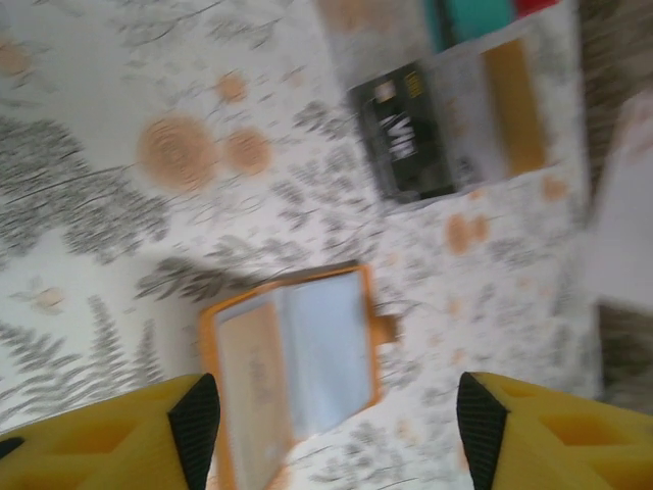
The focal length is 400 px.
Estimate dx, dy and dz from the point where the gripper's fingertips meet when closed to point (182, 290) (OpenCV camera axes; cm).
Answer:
(-8.0, -1.1, 11.7)

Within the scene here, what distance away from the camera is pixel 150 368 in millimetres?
199

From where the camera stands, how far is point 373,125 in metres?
0.289

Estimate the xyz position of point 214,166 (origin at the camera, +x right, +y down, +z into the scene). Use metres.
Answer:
(-0.065, -0.045, 0.225)

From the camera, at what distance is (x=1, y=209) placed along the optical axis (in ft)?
0.541

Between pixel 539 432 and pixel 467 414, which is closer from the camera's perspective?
pixel 539 432

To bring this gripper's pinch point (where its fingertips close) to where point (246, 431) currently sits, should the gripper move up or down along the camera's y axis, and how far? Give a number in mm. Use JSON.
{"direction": "down", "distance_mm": 55}

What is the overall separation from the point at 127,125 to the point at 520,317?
1.402 feet

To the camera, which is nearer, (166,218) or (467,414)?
(467,414)

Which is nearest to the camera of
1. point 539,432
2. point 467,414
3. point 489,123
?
point 539,432

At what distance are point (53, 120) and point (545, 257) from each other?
0.509 metres

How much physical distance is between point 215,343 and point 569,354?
20.61 inches

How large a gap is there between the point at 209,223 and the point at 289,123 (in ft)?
0.284

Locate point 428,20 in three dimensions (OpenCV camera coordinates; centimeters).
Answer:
(6.9, -15.7, 27.6)

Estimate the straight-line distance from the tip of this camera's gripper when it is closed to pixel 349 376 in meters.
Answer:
0.183

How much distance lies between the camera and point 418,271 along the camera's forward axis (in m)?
0.335

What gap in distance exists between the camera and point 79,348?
18.0cm

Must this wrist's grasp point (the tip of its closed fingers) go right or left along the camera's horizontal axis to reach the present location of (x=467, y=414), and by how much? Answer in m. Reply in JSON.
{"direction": "right", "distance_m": 0.028}

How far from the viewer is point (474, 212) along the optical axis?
0.395 m

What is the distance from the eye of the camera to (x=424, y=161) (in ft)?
0.918

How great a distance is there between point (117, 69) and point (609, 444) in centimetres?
23.2

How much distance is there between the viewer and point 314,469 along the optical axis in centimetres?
26.0

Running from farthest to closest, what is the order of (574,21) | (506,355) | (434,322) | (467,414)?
(574,21) > (506,355) > (434,322) > (467,414)

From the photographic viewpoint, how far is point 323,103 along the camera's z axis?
277 mm

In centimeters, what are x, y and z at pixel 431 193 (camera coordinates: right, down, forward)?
(7.3, -3.8, 28.6)

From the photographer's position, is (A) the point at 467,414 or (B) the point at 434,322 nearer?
(A) the point at 467,414

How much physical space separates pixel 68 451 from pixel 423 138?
26.0 centimetres
